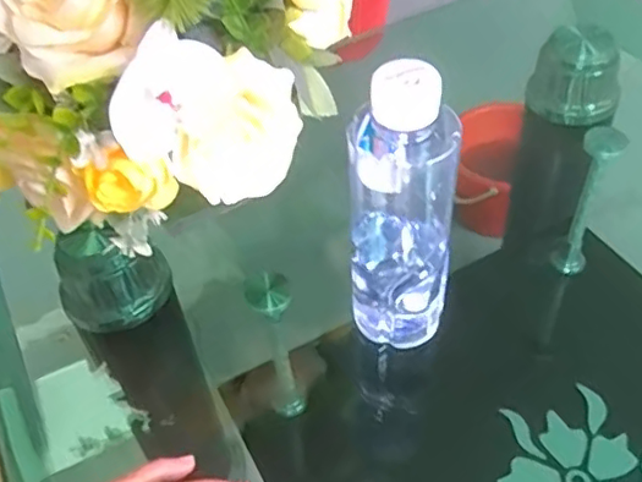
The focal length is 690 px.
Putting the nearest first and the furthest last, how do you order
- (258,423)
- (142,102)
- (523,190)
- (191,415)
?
(142,102), (191,415), (258,423), (523,190)

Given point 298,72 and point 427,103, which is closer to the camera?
point 427,103

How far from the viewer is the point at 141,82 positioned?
1.129 feet

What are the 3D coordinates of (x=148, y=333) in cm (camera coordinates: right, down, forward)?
(-14.3, 7.6, 56.7)

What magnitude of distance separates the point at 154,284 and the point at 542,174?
45.4cm

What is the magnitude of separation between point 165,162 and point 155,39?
0.062 meters

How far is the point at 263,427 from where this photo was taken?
66.0 centimetres

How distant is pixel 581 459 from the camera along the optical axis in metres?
0.544

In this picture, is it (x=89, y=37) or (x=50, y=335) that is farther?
(x=50, y=335)

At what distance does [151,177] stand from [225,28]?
9.5 cm

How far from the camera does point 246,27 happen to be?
389 mm

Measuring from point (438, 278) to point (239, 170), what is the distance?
0.133m

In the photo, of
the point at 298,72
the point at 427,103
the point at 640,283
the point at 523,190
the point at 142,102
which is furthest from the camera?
the point at 640,283

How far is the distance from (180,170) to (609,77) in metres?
0.476

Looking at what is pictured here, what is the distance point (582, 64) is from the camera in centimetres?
67.5

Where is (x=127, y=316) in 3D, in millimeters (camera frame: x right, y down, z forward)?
(-154, 60, 546)

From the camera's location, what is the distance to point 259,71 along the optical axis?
38.4 centimetres

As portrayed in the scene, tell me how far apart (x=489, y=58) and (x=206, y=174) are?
1.781ft

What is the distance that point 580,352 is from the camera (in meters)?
1.004

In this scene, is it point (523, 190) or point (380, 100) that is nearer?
point (380, 100)

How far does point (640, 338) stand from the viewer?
0.980 m

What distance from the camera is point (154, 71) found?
1.146 feet

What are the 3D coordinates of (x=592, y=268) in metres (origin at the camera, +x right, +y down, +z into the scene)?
(0.389, 0.039, 0.998)
